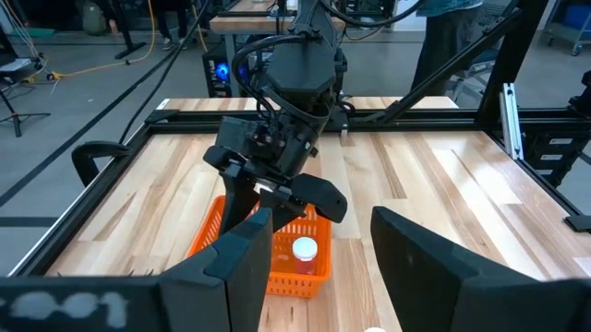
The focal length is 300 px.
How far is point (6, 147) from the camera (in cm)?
219.6
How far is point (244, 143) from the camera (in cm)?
28.6
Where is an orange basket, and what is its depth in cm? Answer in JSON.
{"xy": [290, 284], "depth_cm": 31.6}
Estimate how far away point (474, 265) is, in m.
0.063
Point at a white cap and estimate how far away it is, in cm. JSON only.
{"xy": [305, 247], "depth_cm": 31.8}
